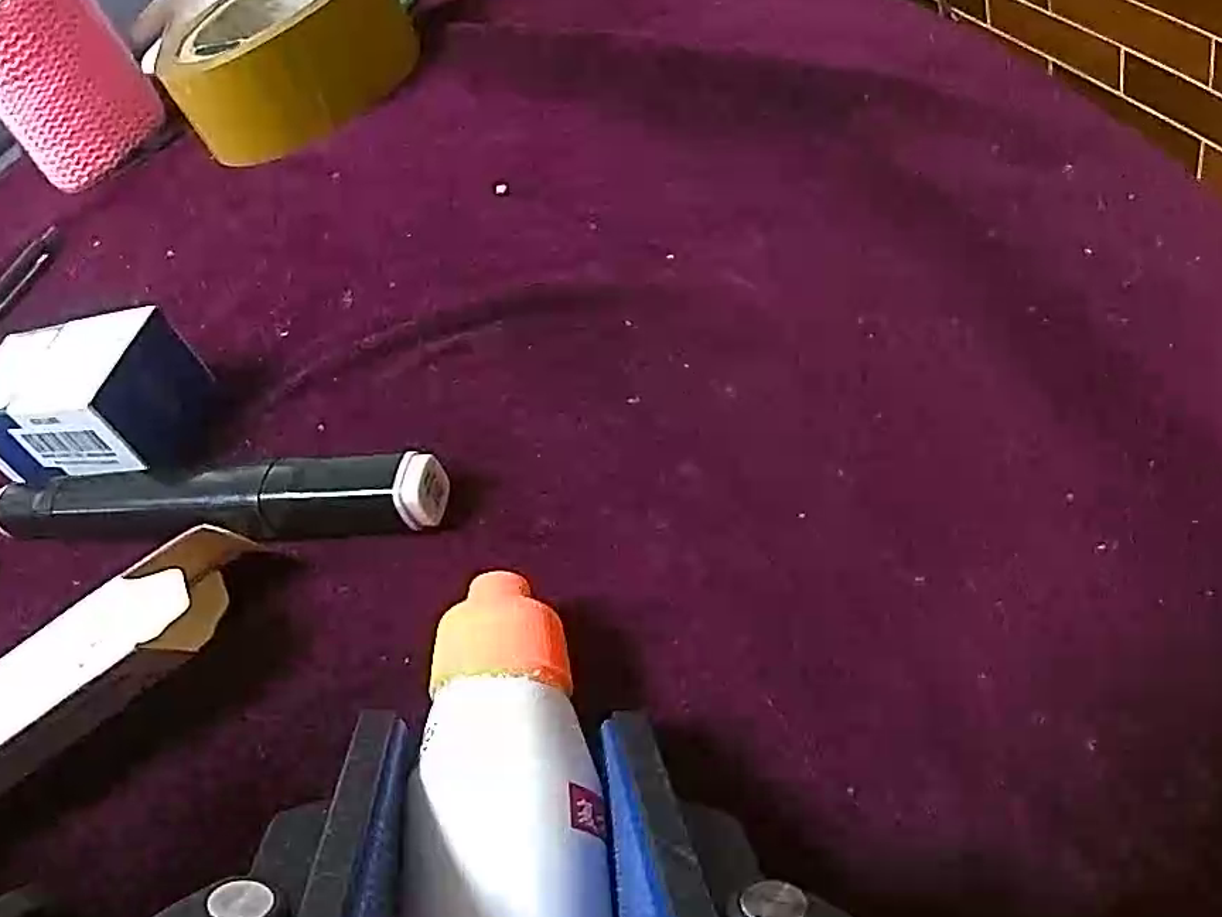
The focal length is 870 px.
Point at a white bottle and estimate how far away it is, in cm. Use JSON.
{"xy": [502, 838], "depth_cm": 10.1}
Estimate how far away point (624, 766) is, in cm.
11.0
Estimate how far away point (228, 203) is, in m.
0.311
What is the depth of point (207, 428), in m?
0.221
